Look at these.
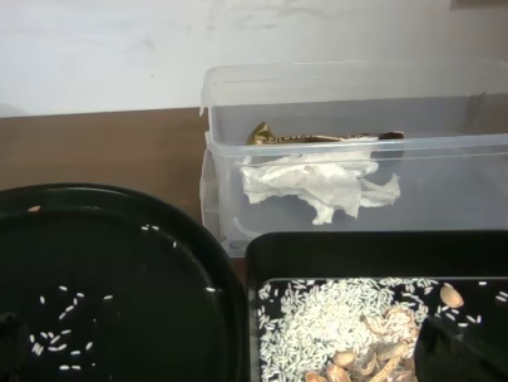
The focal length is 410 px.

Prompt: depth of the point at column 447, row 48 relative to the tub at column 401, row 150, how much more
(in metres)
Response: I'd say 0.309 meters.

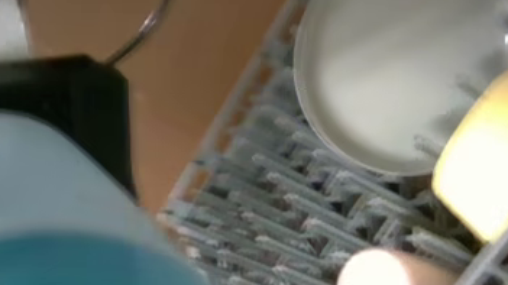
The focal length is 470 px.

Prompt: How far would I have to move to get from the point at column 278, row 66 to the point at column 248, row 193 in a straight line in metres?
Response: ~0.195 meters

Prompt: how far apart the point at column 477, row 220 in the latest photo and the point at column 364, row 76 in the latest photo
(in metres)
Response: roughly 0.152 meters

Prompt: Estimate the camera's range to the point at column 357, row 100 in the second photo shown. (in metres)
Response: Depth: 0.400 meters.

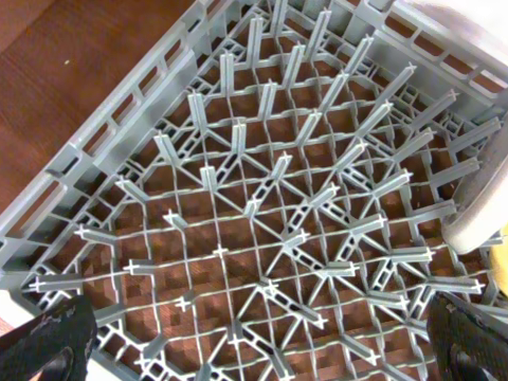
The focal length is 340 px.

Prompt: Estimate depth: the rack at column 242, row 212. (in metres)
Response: Estimated at 0.379 meters.

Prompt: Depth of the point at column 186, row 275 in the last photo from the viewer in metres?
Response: I'd estimate 0.378 meters.

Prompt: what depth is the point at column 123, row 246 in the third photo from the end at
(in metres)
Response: About 0.352 meters.

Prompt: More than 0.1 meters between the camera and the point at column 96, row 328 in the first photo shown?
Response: Yes.

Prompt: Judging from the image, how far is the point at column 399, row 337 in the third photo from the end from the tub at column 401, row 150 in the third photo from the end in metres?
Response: About 0.129 meters, straight-line.

